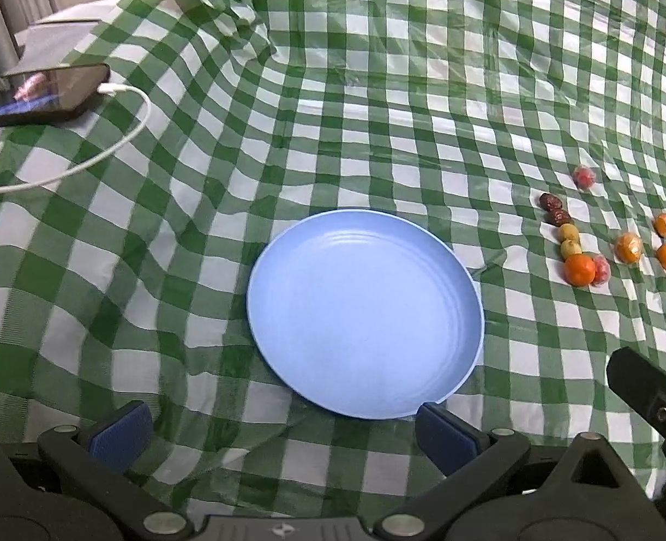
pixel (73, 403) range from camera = 18.2 centimetres
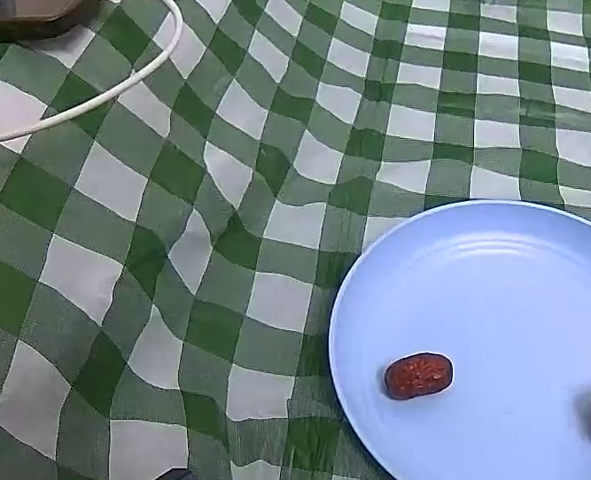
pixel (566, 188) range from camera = 42.2 centimetres
